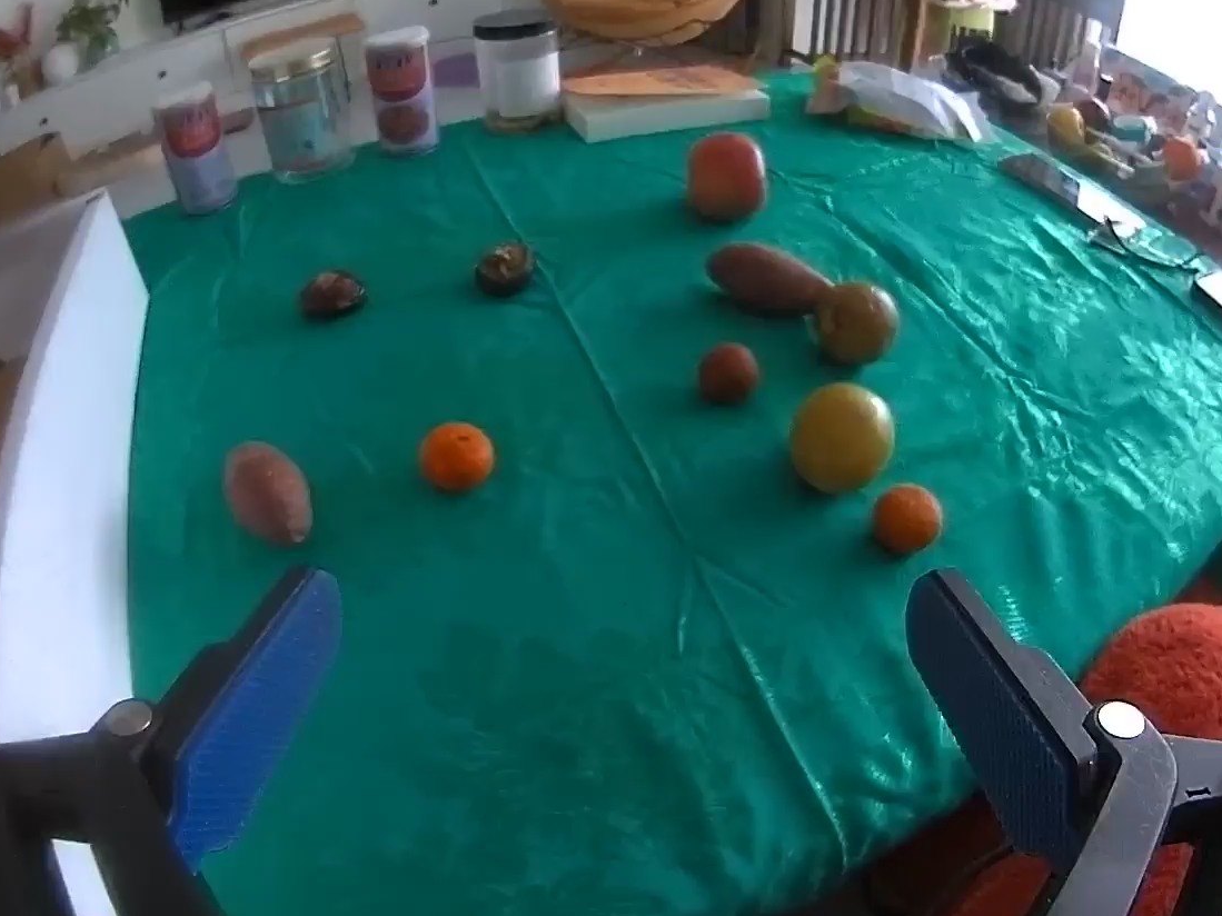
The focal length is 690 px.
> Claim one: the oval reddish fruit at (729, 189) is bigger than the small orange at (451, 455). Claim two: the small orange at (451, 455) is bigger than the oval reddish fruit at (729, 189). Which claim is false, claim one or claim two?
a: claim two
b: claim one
a
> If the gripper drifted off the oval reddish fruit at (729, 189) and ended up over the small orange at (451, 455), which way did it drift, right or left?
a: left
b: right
a
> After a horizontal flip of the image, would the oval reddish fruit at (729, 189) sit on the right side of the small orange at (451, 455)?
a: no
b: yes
a
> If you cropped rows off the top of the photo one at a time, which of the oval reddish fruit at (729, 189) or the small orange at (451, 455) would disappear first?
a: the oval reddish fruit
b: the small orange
a
